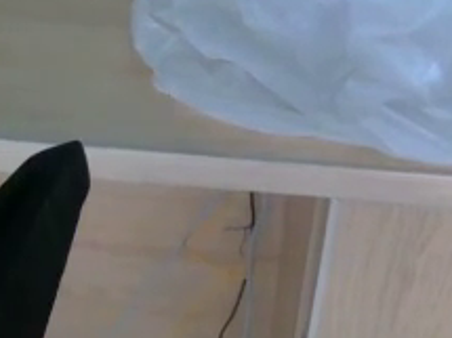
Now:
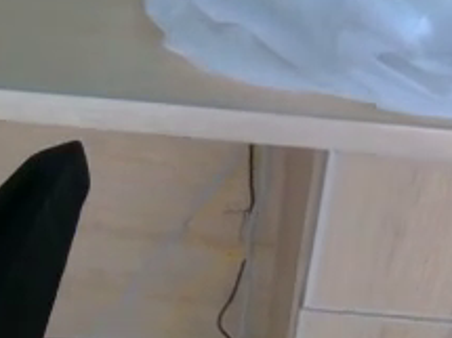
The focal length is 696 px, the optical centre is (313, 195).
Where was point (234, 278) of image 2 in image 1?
[235, 295]
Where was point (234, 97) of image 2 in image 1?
[228, 143]
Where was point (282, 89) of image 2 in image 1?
[280, 132]
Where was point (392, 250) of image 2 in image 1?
[398, 297]
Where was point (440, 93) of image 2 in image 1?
[451, 140]
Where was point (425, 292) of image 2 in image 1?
out of view
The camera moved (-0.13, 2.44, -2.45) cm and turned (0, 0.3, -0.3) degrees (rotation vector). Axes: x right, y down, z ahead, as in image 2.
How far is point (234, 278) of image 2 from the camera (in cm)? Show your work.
Match in image 1: (235, 295)
Lens distortion: small
With the camera's turn undone = (235, 295) rotated by (0, -0.3, 0.3) degrees = (231, 295)
Parallax in y = 295 − 278 = 17 px
Pixels from centre = 295 − 195 = 100 px
Depth = (focal length × move down − pixels from centre × move ahead) / parallax = (696 × 2.44 − 100 × (-2.45)) / 17 = (1698.24 − (-245)) / 17 = 1943.24 / 17 = 114.3 cm
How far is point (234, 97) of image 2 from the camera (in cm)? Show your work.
Match in image 1: (228, 143)
Lens distortion: small
With the camera's turn undone = (228, 143) rotated by (0, -0.3, 0.3) degrees = (225, 143)
Parallax in y = 143 − 97 = 46 px
Pixels from centre = 143 − 195 = -52 px
Depth = (focal length × move down − pixels from centre × move ahead) / parallax = (696 × 2.44 − (-52) × (-2.45)) / 46 = (1698.24 − 127.4) / 46 = 1570.84 / 46 = 34.1 cm
